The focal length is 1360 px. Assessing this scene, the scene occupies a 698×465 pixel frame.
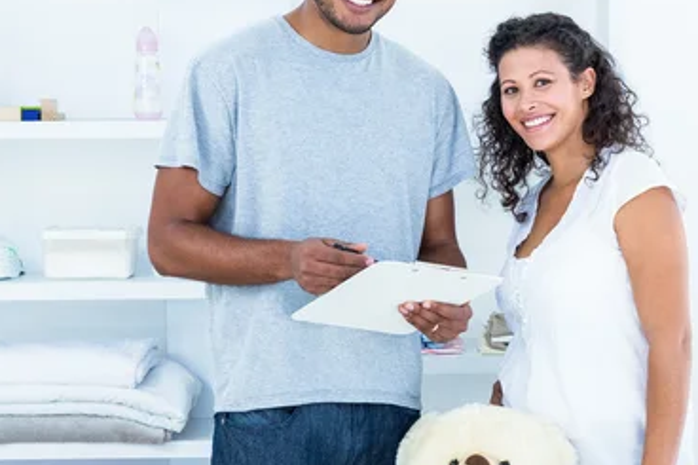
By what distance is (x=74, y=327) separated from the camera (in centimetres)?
272

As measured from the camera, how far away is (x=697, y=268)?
2.66 meters

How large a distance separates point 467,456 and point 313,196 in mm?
430

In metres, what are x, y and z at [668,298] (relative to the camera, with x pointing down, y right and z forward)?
(0.08, 0.38, 1.61)

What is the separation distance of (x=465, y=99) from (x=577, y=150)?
0.86 metres

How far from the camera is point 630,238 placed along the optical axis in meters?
1.63

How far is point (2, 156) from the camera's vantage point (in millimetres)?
2681

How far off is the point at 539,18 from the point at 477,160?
37 centimetres

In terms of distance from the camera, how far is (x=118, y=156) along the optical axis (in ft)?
8.80

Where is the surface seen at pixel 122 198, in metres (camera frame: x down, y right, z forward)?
(-0.07, -0.44, 2.69)

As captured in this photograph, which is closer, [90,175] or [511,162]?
[511,162]

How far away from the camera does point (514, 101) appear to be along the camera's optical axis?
177 centimetres

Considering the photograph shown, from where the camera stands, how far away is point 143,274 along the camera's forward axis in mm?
2640

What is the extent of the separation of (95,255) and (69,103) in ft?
1.13

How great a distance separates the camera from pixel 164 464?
8.95 ft

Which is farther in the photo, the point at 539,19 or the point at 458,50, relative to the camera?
the point at 458,50

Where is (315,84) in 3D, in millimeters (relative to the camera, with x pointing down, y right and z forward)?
(-195, -44, 1804)

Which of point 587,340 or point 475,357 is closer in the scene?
point 587,340

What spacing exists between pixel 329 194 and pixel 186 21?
3.10ft

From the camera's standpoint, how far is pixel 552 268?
1670 mm

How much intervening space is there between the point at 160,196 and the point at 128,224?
893 mm
